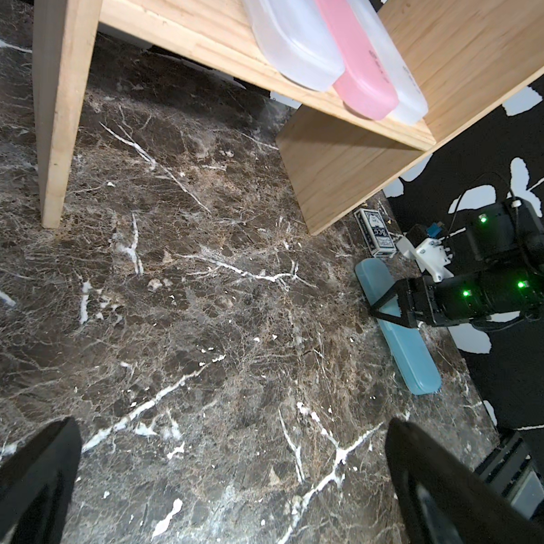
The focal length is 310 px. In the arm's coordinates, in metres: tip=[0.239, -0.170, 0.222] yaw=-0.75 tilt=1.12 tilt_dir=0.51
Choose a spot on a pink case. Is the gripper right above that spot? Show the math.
Pink case: pixel (363, 87)
Where the gripper would land: (99, 457)
Error right in the picture ≈ 0.102 m
Error up in the picture ≈ 0.235 m
Picture right, in the arm's axes = (cos(yaw), sin(yaw)) = (cos(-0.75), sin(-0.75)) = (0.732, -0.682)
Picture up, in the arm's axes = (-sin(yaw), cos(yaw)) = (0.682, 0.732)
Move = error right · picture right + error up · picture up = 0.102 · (0.732, -0.682) + 0.235 · (0.682, 0.732) = (0.235, 0.102) m
Target = tip + move = (0.239, -0.170) + (0.235, 0.102) = (0.474, -0.068) m
Length of the move = √(0.235² + 0.102²) = 0.256 m
Lined up (within 0.02 m)? 0.256 ≥ 0.02, so no
